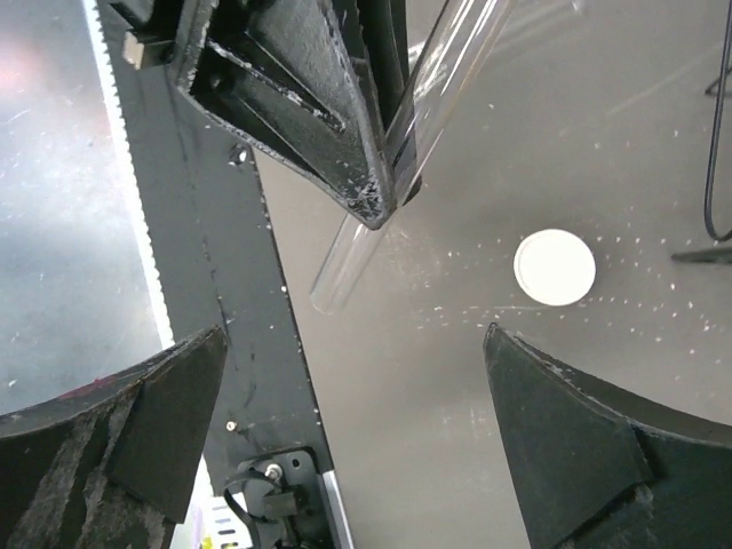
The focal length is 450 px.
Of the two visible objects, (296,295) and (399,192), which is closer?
(399,192)

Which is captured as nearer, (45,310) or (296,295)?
(296,295)

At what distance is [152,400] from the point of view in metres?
0.099

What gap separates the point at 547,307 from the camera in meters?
0.317

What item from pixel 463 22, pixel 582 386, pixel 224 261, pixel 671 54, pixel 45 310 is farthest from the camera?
pixel 45 310

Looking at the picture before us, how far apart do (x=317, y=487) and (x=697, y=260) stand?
32.0 cm

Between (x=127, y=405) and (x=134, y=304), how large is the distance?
14.07 inches

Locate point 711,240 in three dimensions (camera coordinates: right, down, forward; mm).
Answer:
(226, -24, 289)

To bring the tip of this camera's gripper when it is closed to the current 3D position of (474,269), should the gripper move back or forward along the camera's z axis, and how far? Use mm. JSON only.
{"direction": "forward", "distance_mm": 181}

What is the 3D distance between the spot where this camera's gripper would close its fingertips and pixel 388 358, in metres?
0.205

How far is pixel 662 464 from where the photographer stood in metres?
0.063

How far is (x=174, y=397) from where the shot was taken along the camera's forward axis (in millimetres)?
110

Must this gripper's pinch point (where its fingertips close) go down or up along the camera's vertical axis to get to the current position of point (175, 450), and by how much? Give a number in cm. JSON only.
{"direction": "down", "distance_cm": 2.3}

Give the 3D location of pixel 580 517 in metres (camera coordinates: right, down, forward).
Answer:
(0.042, 0.046, 0.086)

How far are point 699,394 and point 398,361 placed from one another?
0.664 ft

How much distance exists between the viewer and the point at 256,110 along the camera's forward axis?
6.19 inches

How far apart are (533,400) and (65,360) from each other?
1.517ft

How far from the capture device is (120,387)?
93 mm

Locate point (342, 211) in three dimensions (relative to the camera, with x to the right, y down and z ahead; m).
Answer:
(-0.019, -0.053, 0.357)

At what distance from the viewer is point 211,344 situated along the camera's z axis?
137mm

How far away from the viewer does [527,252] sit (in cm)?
30.9

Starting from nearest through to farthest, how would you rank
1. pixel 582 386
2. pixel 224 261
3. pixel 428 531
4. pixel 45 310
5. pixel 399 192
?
pixel 582 386 → pixel 399 192 → pixel 428 531 → pixel 224 261 → pixel 45 310

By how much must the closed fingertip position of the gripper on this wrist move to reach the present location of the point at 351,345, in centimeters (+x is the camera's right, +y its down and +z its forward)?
(-0.8, 3.3, 20.7)

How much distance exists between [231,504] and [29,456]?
348 mm

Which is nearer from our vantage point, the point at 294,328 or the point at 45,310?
the point at 294,328

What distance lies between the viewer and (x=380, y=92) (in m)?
0.154

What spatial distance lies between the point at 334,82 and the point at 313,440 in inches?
11.83
